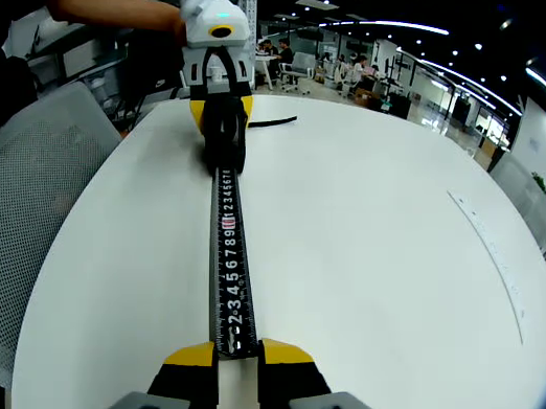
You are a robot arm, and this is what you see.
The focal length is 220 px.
Input: Looking at the tape measure, how wide is it?
A: 6.6 cm B: 4.0 cm C: 2.4 cm D: 10.9 cm
Output: C: 2.4 cm
Input: Say the depth of the tape measure.
A: 5.8 cm B: 21.3 cm C: 11.1 cm
Output: C: 11.1 cm
